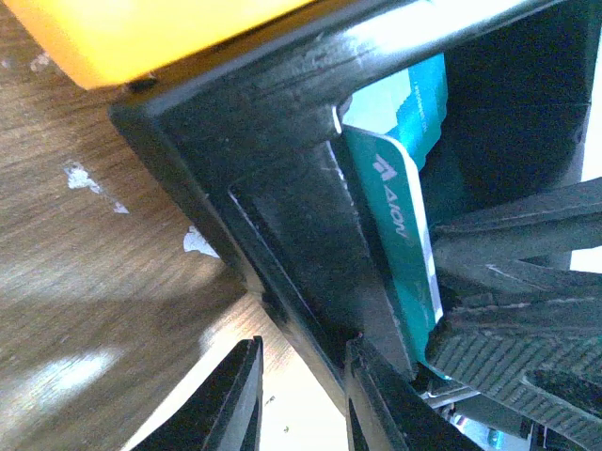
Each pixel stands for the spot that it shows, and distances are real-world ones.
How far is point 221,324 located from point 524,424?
28.0cm

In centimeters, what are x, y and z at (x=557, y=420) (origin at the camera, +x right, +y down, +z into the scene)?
(4.7, 3.5, 6.7)

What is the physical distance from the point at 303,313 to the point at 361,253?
0.68 inches

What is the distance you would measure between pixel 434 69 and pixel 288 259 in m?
0.153

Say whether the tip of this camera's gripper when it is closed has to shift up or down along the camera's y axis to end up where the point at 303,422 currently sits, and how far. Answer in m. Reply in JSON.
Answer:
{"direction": "down", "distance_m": 0.044}

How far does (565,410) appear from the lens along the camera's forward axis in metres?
0.065

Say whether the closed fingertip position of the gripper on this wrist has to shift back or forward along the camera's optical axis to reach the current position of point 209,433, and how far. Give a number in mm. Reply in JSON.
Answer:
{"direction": "back", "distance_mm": 40}

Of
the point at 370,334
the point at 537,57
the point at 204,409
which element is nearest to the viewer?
the point at 204,409

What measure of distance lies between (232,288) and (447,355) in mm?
62

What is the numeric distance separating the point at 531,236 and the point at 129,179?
83mm

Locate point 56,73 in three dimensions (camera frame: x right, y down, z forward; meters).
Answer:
(-0.043, -0.027, 0.064)

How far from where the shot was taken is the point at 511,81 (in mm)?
183

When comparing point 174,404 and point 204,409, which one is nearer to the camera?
point 204,409

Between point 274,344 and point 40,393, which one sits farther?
point 274,344

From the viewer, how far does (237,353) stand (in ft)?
0.272

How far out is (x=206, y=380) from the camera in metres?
0.072

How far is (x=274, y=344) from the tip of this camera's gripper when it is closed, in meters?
0.032

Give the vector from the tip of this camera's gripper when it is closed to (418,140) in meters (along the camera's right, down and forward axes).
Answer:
(0.054, -0.075, 0.074)

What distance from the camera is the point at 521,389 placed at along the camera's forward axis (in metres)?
0.062

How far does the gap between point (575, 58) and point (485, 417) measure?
0.839 ft

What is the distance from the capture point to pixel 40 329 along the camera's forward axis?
0.067 m

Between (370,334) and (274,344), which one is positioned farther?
(274,344)

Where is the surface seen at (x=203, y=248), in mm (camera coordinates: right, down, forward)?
(-25, 5, 96)

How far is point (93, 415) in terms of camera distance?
0.253 ft

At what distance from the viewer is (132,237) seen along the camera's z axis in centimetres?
7.9

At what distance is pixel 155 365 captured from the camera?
3.47 inches

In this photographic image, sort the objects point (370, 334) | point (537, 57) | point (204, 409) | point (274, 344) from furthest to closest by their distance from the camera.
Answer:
point (537, 57) → point (274, 344) → point (370, 334) → point (204, 409)
